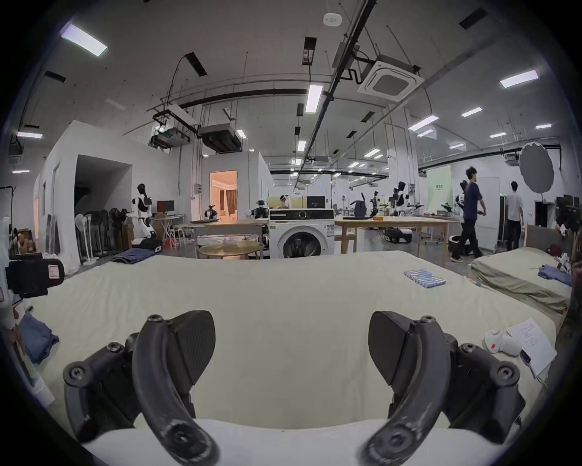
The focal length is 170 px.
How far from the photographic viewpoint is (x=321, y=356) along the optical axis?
0.970ft

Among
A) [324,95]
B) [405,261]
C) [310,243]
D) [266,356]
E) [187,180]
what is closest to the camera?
[266,356]

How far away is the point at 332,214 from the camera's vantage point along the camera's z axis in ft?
4.95

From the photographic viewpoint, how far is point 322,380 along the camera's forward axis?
0.767 feet

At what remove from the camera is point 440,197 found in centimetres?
334.0

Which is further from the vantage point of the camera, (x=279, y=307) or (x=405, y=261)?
(x=405, y=261)

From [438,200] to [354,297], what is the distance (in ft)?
15.81

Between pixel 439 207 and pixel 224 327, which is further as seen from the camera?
pixel 439 207

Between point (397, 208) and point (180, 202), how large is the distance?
667.6 centimetres

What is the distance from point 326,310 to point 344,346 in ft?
0.50

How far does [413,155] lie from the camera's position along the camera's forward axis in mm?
4882

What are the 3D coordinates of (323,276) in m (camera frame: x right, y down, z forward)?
(0.140, 0.184, 0.710)

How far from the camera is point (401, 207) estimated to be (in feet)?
12.21

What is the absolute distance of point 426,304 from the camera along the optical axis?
41.0 cm

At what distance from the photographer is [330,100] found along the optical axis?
328.8cm

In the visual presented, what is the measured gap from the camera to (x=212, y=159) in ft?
18.66

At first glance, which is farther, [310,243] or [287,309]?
[310,243]

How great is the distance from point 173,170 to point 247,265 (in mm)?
6180

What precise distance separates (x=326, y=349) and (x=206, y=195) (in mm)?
6597

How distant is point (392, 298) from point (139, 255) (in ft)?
4.38

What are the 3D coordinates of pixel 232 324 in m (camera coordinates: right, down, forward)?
(-0.155, 0.240, 0.400)

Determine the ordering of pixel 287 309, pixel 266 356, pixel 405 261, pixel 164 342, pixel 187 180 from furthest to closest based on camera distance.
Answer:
1. pixel 187 180
2. pixel 405 261
3. pixel 287 309
4. pixel 266 356
5. pixel 164 342

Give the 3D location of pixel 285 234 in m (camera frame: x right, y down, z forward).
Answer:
(-0.047, 0.011, 1.499)
